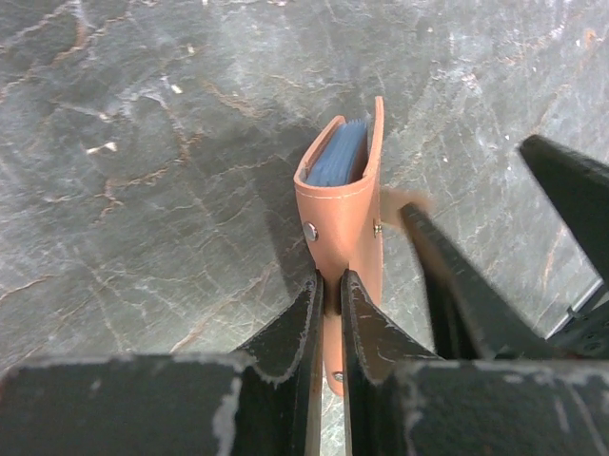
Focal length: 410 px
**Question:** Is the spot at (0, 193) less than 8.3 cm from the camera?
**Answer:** no

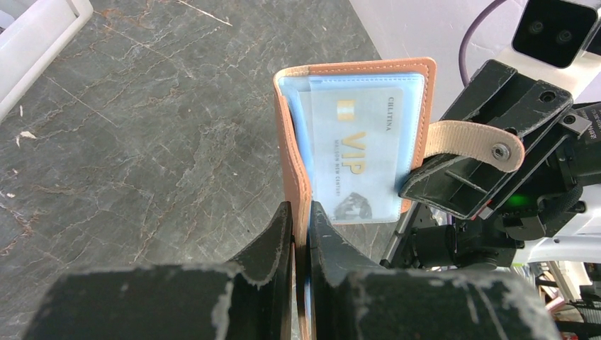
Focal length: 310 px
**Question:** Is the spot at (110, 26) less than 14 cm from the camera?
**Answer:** no

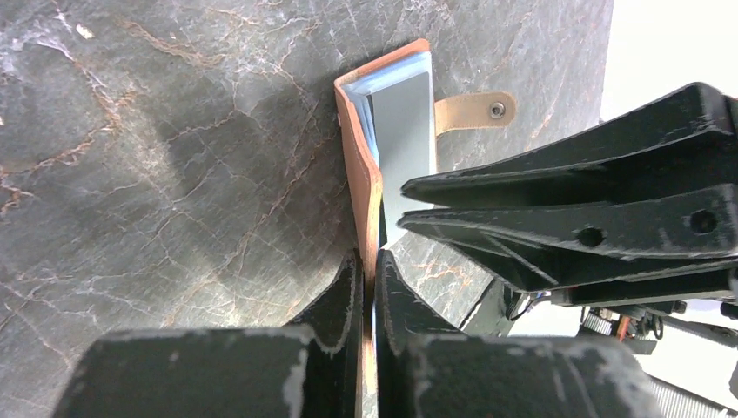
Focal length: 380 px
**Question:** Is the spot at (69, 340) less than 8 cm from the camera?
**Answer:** no

